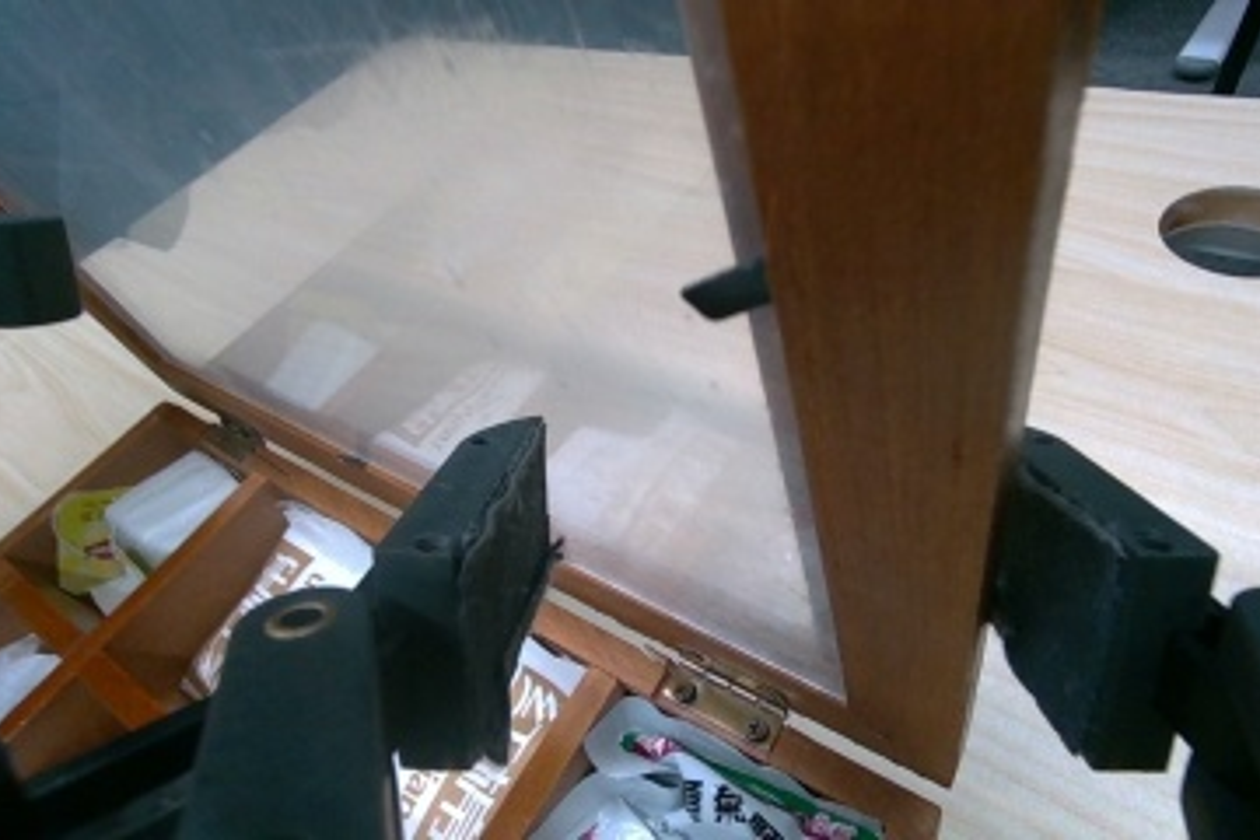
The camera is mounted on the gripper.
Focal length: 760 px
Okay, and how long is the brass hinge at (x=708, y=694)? 2.4 centimetres.
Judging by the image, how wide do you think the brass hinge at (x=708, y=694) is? 1.2 centimetres.
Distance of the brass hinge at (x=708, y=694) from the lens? 14.7 centimetres.
